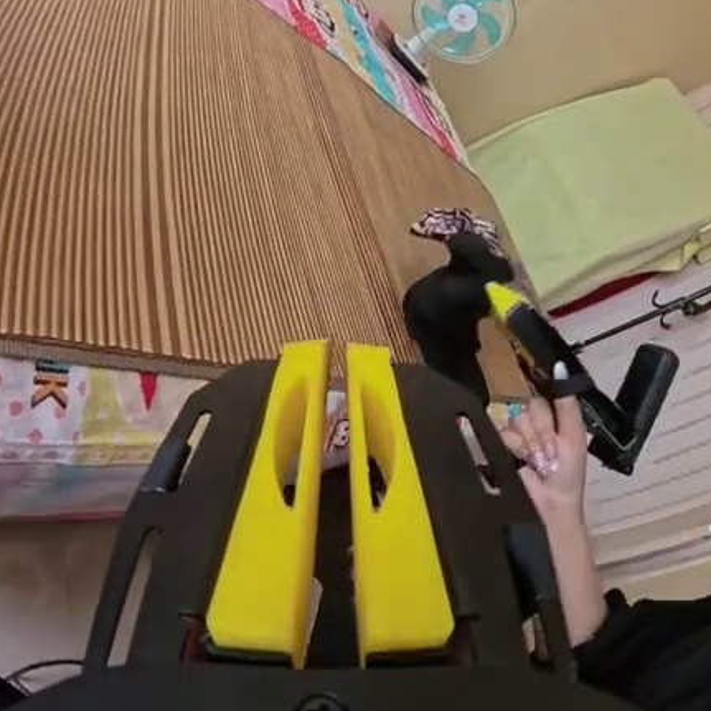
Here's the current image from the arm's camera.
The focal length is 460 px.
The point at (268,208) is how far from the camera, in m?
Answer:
The point at (268,208) sits about 0.555 m away.
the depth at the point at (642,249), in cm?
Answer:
About 211.6 cm.
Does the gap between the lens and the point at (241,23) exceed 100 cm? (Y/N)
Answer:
N
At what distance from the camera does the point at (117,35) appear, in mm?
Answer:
The camera is 446 mm from the point at (117,35).
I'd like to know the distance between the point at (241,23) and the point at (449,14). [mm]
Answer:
I'd say 1135 mm.
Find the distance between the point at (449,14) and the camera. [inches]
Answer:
Its depth is about 57.1 in.
